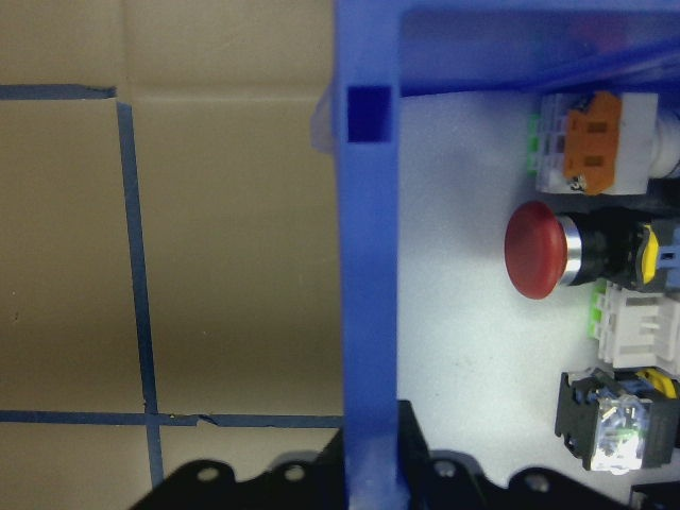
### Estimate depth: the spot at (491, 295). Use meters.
0.262 meters

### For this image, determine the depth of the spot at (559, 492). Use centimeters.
10.6 centimeters

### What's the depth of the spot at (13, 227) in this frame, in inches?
13.8 inches

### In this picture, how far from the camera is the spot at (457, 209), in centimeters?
25.1 centimeters

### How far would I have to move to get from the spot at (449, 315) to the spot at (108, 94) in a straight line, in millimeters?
266 millimeters

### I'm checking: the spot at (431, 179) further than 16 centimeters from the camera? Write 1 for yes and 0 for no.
1

